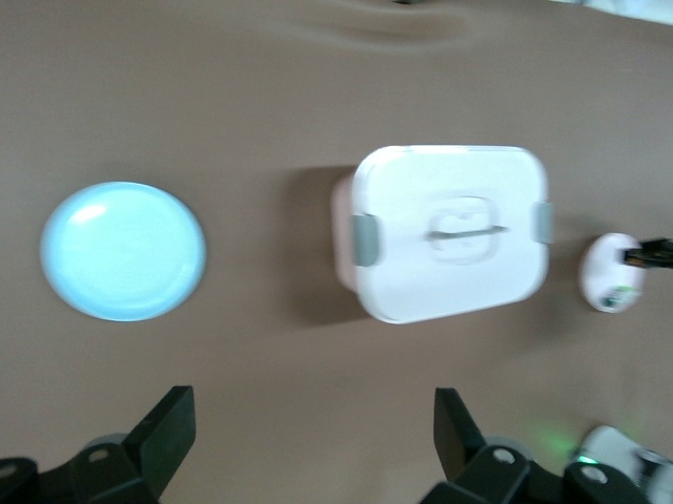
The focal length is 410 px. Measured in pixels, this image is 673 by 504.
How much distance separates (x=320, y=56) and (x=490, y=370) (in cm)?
67.4

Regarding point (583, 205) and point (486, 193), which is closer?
point (486, 193)

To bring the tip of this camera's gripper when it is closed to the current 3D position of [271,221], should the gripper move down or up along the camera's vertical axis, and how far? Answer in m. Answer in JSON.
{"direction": "up", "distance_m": 0.117}

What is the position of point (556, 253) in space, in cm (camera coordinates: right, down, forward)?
(47.1, -0.6, 87.9)

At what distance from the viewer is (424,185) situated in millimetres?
552

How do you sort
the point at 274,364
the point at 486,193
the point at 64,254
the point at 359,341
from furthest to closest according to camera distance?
the point at 359,341, the point at 274,364, the point at 486,193, the point at 64,254

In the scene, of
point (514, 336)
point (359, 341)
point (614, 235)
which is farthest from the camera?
point (614, 235)

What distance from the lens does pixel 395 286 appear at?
0.55 metres

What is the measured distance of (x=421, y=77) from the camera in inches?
28.00

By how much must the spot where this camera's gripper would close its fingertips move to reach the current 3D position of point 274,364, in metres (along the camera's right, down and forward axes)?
(-0.093, 0.111, 0.487)

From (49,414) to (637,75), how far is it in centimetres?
130.4

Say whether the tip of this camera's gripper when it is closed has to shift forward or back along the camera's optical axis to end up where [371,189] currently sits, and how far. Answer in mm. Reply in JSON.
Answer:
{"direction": "forward", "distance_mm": 357}

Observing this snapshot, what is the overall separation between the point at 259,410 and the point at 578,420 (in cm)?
77.4

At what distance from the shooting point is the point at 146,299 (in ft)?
1.86

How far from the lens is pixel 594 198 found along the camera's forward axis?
0.91 metres

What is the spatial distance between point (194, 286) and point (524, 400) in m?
0.73

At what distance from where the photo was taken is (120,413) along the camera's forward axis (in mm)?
569

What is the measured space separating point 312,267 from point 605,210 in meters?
0.72

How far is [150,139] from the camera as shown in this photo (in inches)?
21.91

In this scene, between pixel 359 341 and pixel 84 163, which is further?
pixel 359 341

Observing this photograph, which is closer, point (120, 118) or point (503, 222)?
point (120, 118)

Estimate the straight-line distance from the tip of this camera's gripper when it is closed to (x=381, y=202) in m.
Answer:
0.39

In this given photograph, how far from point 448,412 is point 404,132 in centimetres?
64.0

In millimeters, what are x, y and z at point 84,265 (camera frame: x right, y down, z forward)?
(-337, 11, 534)

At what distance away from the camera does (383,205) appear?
53.0 centimetres

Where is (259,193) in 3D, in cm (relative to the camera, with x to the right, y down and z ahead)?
(-12.3, -9.6, 62.0)

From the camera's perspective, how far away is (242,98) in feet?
1.96
